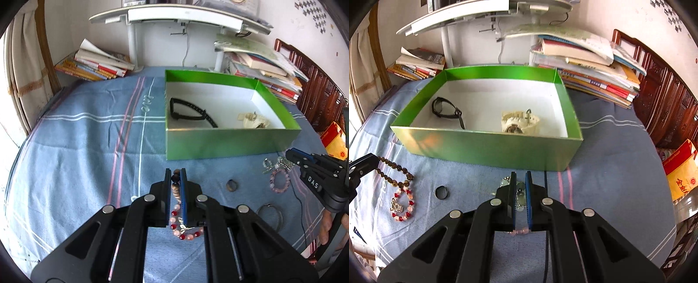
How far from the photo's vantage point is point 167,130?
16.4cm

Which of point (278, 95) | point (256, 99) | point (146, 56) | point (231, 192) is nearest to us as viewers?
point (231, 192)

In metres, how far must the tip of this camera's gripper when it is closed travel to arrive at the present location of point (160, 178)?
0.077

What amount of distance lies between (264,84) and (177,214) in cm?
48.0

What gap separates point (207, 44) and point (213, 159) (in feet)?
1.669

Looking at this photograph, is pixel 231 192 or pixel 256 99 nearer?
pixel 231 192

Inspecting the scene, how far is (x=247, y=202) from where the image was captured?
17.3 centimetres

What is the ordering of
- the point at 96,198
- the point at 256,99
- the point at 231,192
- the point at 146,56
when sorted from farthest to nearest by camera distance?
1. the point at 146,56
2. the point at 256,99
3. the point at 231,192
4. the point at 96,198

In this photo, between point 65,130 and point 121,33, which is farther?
point 121,33

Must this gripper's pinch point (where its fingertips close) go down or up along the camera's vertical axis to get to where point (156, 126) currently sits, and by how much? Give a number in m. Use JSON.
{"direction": "up", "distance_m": 0.059}

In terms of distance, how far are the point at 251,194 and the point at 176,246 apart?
14.2cm

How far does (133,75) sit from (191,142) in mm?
399

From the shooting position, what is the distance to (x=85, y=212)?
148 millimetres

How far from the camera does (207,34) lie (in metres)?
0.426

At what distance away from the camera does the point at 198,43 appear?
46.3cm

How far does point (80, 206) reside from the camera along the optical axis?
15.2 centimetres

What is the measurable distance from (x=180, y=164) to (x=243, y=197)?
11.9 centimetres

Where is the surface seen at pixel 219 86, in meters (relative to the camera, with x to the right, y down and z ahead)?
(0.121, -0.142, 0.331)

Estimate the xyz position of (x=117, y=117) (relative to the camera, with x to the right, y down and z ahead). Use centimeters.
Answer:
(-12.9, -4.8, 28.4)

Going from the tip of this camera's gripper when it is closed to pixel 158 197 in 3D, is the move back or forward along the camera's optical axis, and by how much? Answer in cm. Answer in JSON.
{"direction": "back", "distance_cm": 5.4}

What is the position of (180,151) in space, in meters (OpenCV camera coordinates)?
(0.009, 0.020, 0.200)

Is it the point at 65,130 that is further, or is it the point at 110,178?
the point at 65,130

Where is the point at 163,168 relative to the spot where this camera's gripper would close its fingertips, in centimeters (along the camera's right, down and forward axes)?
(-1.7, 1.3, 8.1)

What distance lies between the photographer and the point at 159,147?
238mm

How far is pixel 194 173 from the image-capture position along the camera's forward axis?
20.8cm

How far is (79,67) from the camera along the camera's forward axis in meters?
0.349

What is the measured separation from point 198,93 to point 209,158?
19.8 centimetres
